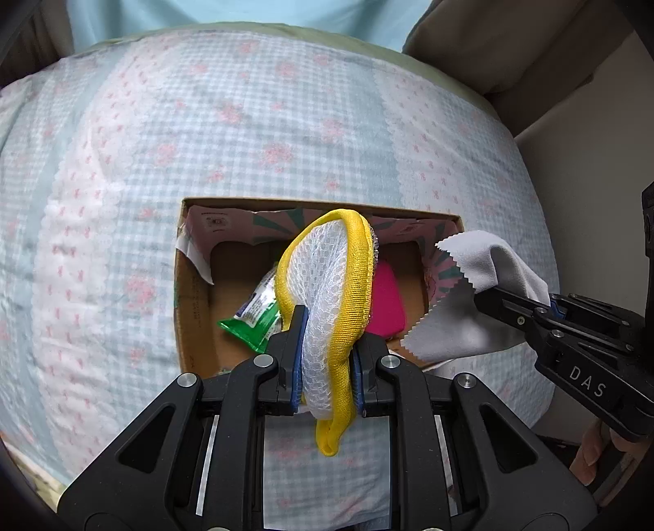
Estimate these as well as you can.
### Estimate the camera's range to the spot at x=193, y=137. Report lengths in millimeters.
311 millimeters

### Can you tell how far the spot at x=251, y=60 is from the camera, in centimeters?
37.6 centimeters

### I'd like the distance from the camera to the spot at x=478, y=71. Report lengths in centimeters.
54.4 centimeters

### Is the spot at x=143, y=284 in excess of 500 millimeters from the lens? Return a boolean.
false

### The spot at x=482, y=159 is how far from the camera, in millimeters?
491 millimeters

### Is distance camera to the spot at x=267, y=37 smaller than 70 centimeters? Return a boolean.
true

